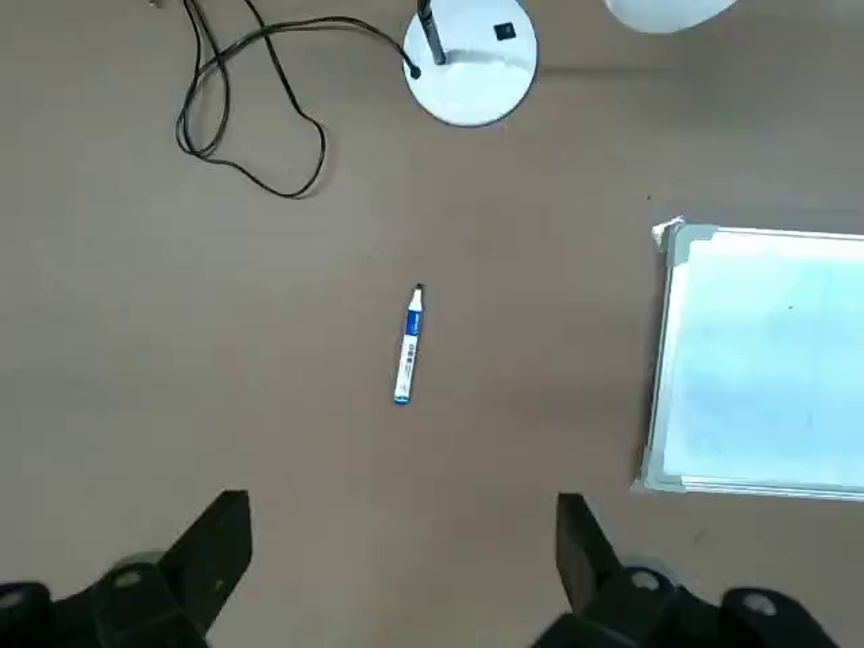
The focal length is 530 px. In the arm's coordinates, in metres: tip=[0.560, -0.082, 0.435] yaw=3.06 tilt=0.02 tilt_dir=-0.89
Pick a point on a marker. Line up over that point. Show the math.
Marker: pixel (409, 346)
Going straight down, the gripper lands at: (440, 334)
Gap right in the image ≈ -0.033 m
Gap up in the image ≈ -0.012 m
Image right, in the arm's axes = (cos(yaw), sin(yaw)) = (cos(3.06), sin(3.06)) = (-0.997, 0.082)
Image up, in the arm's axes = (-sin(yaw), cos(yaw)) = (-0.082, -0.997)
Move = gap right × image right + gap up × image up = -0.033 × (-0.997, 0.082) + (-0.012) × (-0.082, -0.997) = (0.034, 0.009) m
Target = tip + move = (0.560, -0.082) + (0.034, 0.009) = (0.594, -0.073) m
Distance to move = √(0.034² + 0.009²) = 0.035 m
Already lined up (within 0.02 m)? 0.035 ≥ 0.02, so no
